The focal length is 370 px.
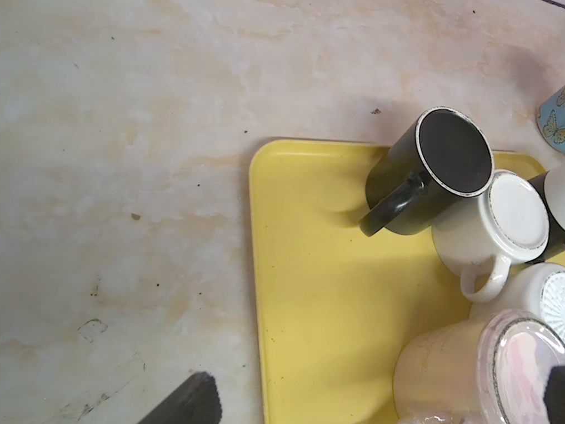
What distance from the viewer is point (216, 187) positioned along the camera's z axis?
1.100 ft

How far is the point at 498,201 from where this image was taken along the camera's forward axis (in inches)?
11.48

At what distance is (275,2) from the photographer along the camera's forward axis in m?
0.425

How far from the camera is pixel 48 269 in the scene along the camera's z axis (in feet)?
0.966

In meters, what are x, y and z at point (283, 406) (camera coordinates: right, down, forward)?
(0.005, 0.129, 0.286)

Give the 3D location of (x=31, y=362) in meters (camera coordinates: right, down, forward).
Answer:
(-0.141, 0.082, 0.276)

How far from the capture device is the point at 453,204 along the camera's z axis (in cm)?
27.9

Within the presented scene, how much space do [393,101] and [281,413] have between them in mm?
312

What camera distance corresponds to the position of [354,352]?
308 millimetres

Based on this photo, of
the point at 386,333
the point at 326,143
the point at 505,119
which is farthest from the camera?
the point at 505,119

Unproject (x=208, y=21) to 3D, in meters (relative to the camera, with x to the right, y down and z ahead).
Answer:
(-0.070, -0.180, 0.394)

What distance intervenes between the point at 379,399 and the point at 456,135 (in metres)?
0.212

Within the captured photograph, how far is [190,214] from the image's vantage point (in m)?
0.324

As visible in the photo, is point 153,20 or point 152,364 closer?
point 152,364

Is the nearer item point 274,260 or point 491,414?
point 491,414

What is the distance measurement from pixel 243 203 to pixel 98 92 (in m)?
0.141

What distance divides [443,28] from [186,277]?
45.4 centimetres

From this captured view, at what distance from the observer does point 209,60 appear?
37.8 cm

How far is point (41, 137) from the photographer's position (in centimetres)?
32.3

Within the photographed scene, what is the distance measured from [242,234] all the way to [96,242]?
0.317 feet

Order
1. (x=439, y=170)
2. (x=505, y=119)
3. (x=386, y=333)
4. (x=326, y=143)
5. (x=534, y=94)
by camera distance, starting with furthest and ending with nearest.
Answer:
(x=534, y=94) > (x=505, y=119) > (x=326, y=143) > (x=386, y=333) > (x=439, y=170)

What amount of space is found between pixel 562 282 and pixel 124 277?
338mm

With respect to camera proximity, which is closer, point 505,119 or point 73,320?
point 73,320
